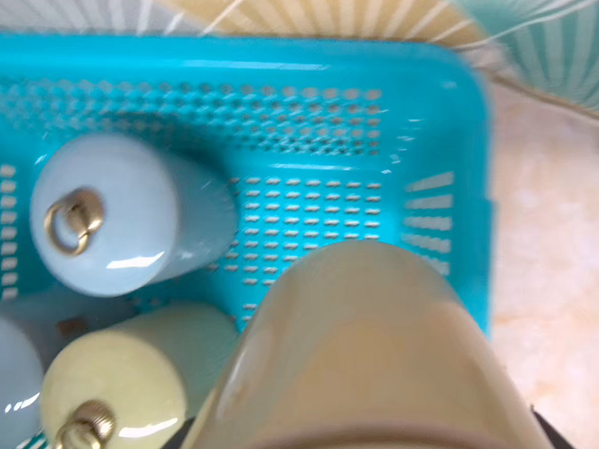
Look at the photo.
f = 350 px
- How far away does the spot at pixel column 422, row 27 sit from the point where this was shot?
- That's 15.2 centimetres.
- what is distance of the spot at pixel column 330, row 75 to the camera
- 16.8 centimetres, roughly.
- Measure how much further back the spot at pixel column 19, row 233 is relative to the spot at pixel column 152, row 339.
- That's about 10.4 centimetres.
